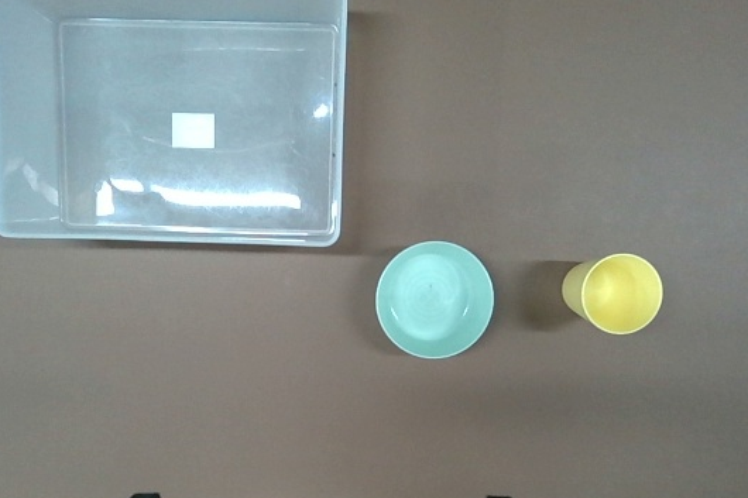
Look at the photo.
**Question:** What would you say the width of the white sticker at pixel (191, 129) is?
A: 7.0 centimeters
B: 2.7 centimeters
C: 4.4 centimeters
D: 1.7 centimeters
**Answer:** C: 4.4 centimeters

**Question:** Can I get the width of the mint-green bowl at pixel (435, 288)?
A: 25.1 centimeters
B: 12.2 centimeters
C: 51.6 centimeters
D: 106.2 centimeters
**Answer:** B: 12.2 centimeters

**Question:** So how far is the white sticker at pixel (191, 129) from the yellow cup at pixel (614, 291)?
A: 79.0 centimeters
B: 47.8 centimeters
**Answer:** B: 47.8 centimeters

**Question:** depth of the mint-green bowl at pixel (435, 288)
A: 36.1 centimeters
B: 21.8 centimeters
C: 98.8 centimeters
D: 59.7 centimeters
**Answer:** D: 59.7 centimeters

